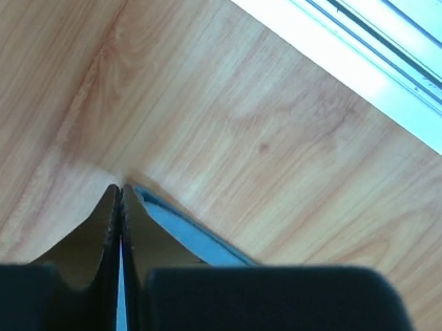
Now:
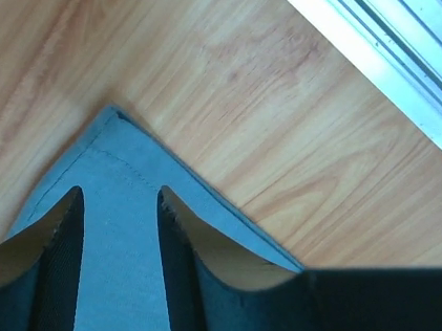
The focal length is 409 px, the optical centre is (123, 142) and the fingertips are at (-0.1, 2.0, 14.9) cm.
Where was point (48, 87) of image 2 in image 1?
[66, 174]
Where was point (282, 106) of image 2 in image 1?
[321, 172]
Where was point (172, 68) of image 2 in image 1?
[197, 144]
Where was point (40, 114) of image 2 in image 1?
[60, 201]
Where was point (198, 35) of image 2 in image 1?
[222, 108]
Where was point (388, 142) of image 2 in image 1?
out of view
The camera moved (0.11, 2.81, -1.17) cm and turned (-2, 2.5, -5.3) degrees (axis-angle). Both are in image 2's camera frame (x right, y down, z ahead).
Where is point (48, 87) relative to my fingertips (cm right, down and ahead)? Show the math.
Match in image 1: (66, 174)
Lens distortion: small
With the camera's turn undone = (66, 174) rotated by (2, -2.5, 5.3) degrees = (46, 154)
Shift in y = 154 - 87 = 67 px
Pixels from centre = 154 - 142 = 12 px
Depth = (focal length * move down - pixels from centre * move ahead) / shift = (409 * 2.81 - 12 * (-1.17)) / 67 = (1149.29 - (-14.04)) / 67 = 1163.33 / 67 = 17.4 cm
Right of the camera = (x - centre x) * depth / focal length = (48 - 123) * 17.4 / 409 = -3.2 cm
Down from the camera = (y - centre y) * depth / focal length = (87 - 142) * 17.4 / 409 = -2.3 cm
Offset = (right, down, depth) - fingertips = (-3.2, -2.3, 17.4) - (-0.1, 2.0, 14.9) = (-3.1, -4.3, 2.5) cm
Would closing now pinch that exact spot? no
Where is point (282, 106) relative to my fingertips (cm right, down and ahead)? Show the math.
Match in image 1: (321, 172)
Lens distortion: small
With the camera's turn undone = (321, 172) rotated by (2, -2.5, 5.3) degrees = (296, 174)
Shift in y = 174 - 106 = 68 px
Pixels from centre = 174 - 142 = 32 px
Depth = (focal length * move down - pixels from centre * move ahead) / shift = (409 * 2.81 - 32 * (-1.17)) / 68 = (1149.29 - (-37.44)) / 68 = 1186.73 / 68 = 17.5 cm
Right of the camera = (x - centre x) * depth / focal length = (282 - 123) * 17.5 / 409 = 6.8 cm
Down from the camera = (y - centre y) * depth / focal length = (106 - 142) * 17.5 / 409 = -1.5 cm
Offset = (right, down, depth) - fingertips = (6.8, -1.5, 17.5) - (-0.1, 2.0, 14.9) = (6.9, -3.5, 2.6) cm
Would closing now pinch that exact spot? no
